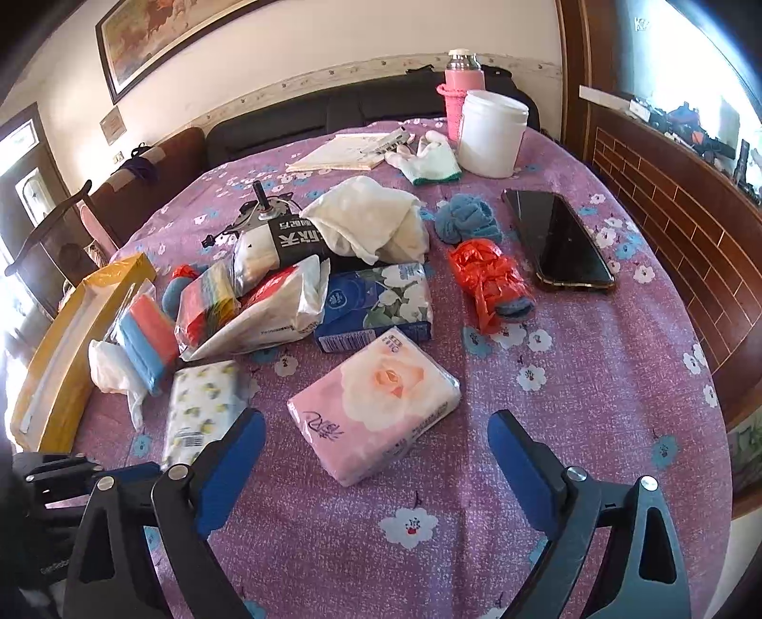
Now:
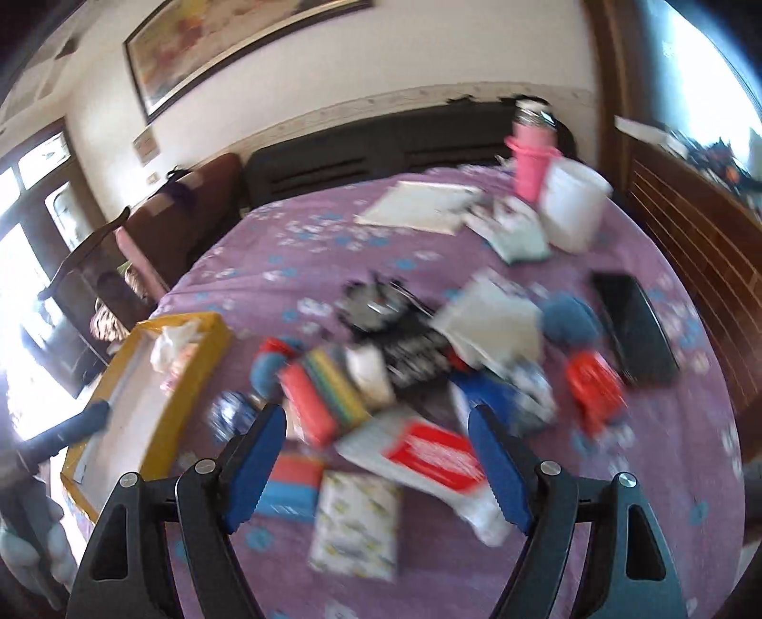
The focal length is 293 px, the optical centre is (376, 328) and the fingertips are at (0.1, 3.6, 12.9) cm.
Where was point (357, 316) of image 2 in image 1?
[242, 225]
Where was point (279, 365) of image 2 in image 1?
[184, 286]
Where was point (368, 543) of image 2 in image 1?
[203, 426]
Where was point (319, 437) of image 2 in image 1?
[189, 329]
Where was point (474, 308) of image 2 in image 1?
[344, 197]
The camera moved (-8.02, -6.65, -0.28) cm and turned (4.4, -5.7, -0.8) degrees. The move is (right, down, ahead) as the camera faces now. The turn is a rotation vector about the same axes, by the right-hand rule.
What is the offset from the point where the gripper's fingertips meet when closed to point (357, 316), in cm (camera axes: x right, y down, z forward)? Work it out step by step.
In image 1: (242, 225)
Lens distortion: too large to triangulate
Depth ≈ 25.7 cm
Right of the camera = (x − centre x) × depth / focal length = (357 − 376) × 25.7 / 293 = -1.7 cm
Down from the camera = (y − centre y) × depth / focal length = (316 − 328) × 25.7 / 293 = -1.1 cm
From the fingertips = (right, down, depth) − fingertips = (-1.7, -1.1, 25.7) − (0.1, 3.6, 12.9) = (-1.8, -4.7, 12.8) cm
Between the fingers? no
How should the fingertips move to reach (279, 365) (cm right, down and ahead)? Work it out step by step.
In image 1: (184, 286)
Lens distortion: too large to triangulate
Depth ≈ 27.1 cm
Right of the camera ≈ -9.4 cm
Down from the camera ≈ 3.6 cm
From the fingertips = (right, down, depth) − fingertips = (-9.4, 3.6, 27.1) − (0.1, 3.6, 12.9) = (-9.5, 0.0, 14.2) cm
Between the fingers? no
